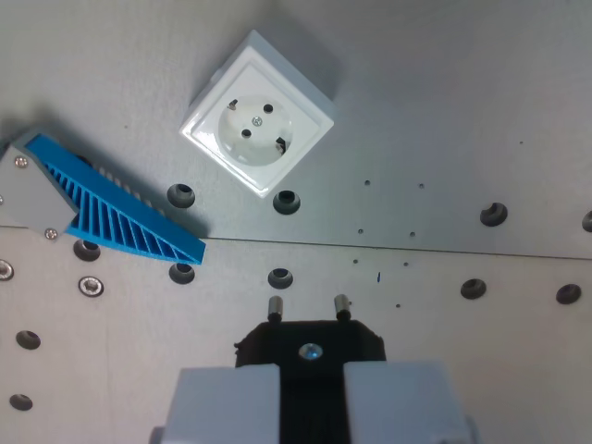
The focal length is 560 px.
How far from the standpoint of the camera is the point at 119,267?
1.320ft

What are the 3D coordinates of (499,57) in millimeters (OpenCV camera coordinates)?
(118, -104, 339)

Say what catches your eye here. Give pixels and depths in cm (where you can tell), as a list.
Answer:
- square white plastic socket [257, 122]: 31.8 cm
- black two-pin plug [310, 347]
- grey perforated metal tabletop [444, 139]: 36.3 cm
- blue ribbed plastic wedge [116, 211]: 34.3 cm

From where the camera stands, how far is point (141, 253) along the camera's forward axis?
35.8 centimetres

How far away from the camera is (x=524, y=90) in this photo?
0.349 m

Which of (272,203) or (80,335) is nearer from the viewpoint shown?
(272,203)

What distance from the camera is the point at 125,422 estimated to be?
473 millimetres

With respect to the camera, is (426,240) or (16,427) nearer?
(426,240)

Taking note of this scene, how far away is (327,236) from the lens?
1.290 ft

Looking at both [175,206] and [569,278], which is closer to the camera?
[175,206]

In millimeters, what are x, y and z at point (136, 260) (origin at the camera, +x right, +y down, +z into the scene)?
(-105, 14, 400)

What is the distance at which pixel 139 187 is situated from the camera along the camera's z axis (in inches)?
14.73

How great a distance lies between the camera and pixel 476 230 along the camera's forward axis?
0.398m

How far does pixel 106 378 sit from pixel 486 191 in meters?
0.305

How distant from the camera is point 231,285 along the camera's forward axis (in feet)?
1.346

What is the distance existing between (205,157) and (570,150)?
22.7 centimetres

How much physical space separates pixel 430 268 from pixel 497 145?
0.312 ft

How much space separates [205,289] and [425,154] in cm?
17.5
